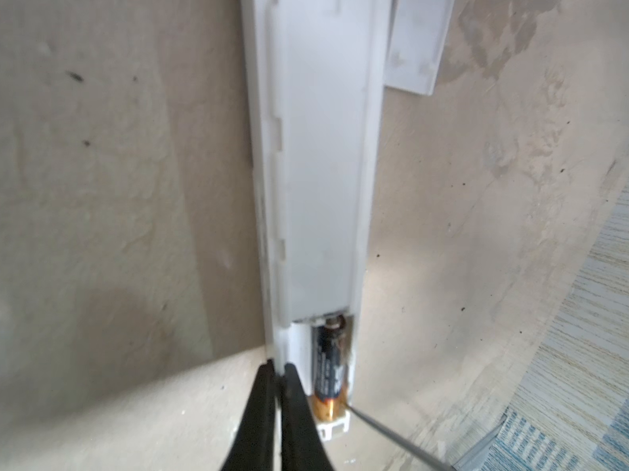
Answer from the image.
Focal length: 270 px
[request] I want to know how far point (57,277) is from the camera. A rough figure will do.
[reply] 6 centimetres
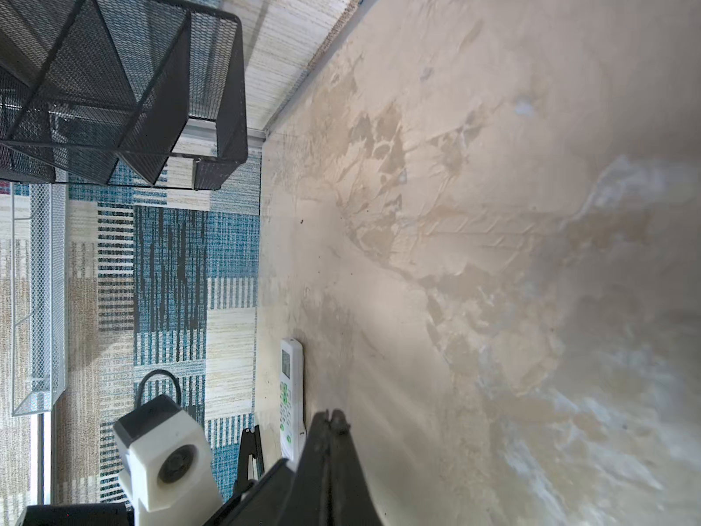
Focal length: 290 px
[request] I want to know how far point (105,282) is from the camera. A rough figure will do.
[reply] 56 centimetres
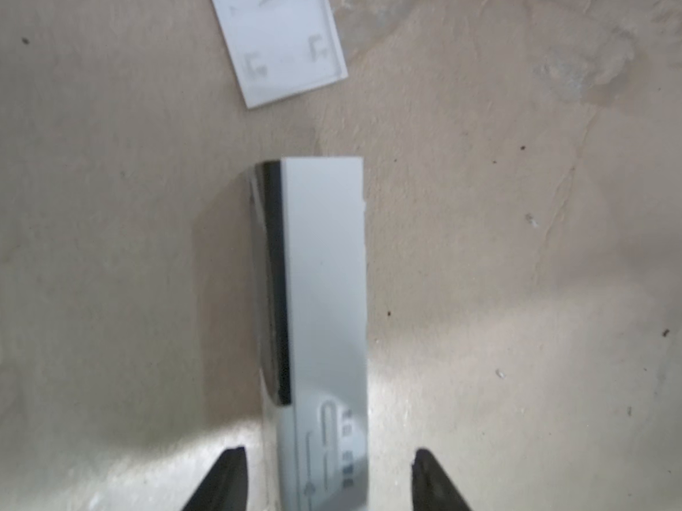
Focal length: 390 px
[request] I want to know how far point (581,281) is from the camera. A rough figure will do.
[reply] 15 centimetres
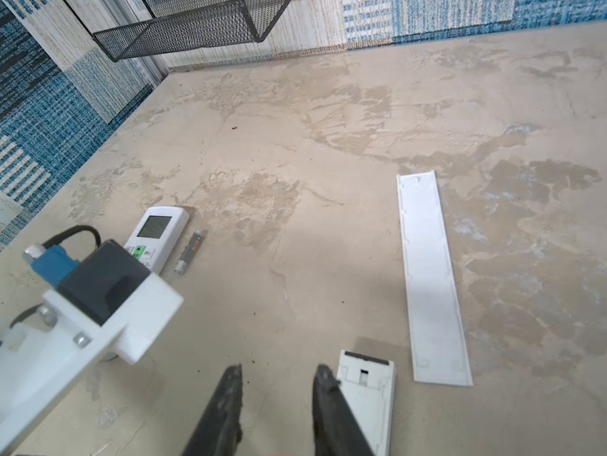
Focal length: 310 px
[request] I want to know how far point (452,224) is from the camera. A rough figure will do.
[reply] 24 centimetres
